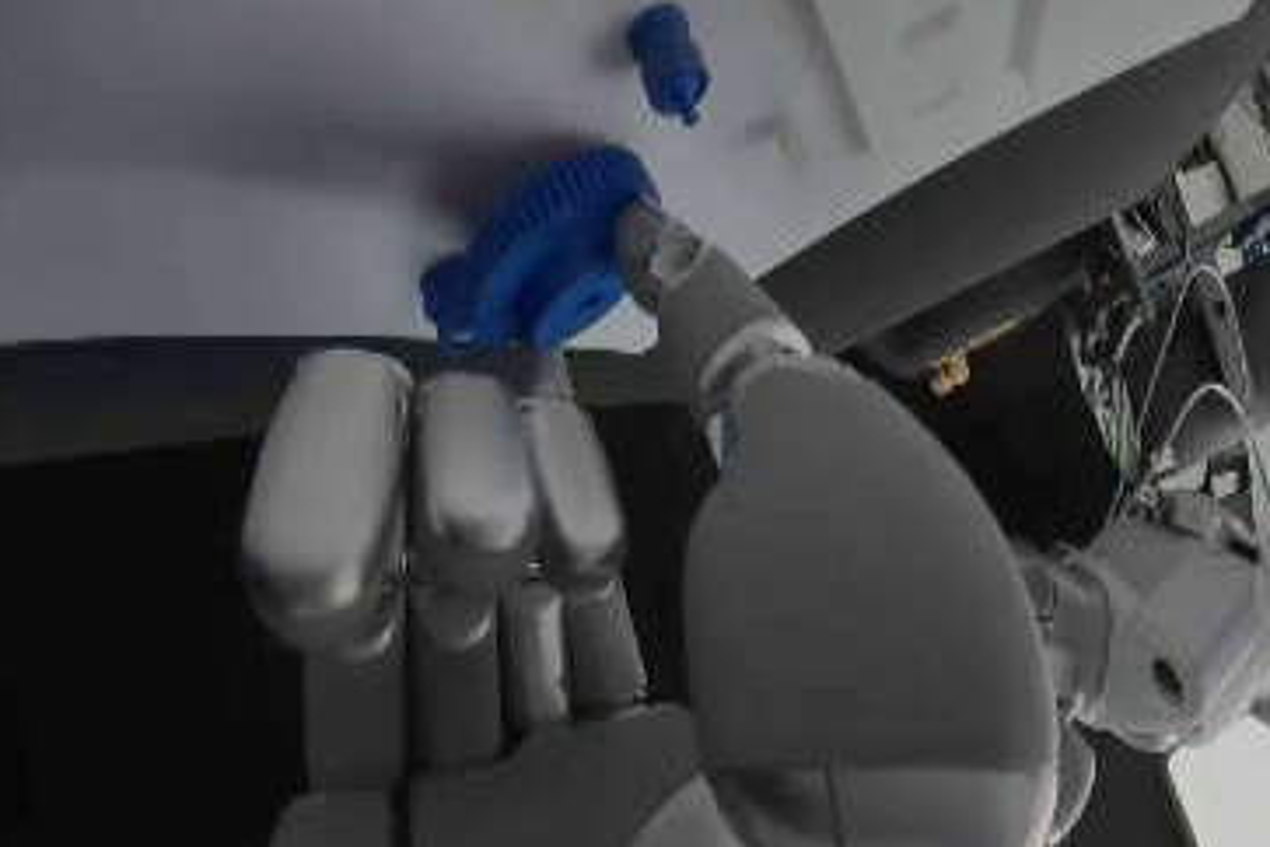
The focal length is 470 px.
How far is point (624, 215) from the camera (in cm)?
11.5
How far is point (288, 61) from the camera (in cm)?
5.8
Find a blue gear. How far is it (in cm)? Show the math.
Location: (540, 267)
Edge pixels: (438, 342), (651, 183)
Apparent span = √((651 - 438)² + (342 - 183)²) = 266 px
Physical span ≈ 7.5 cm
Distance = focal length · physical span / apparent span = 470 · 7.5 / 266 = 13.3 cm
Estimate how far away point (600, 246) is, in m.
0.124
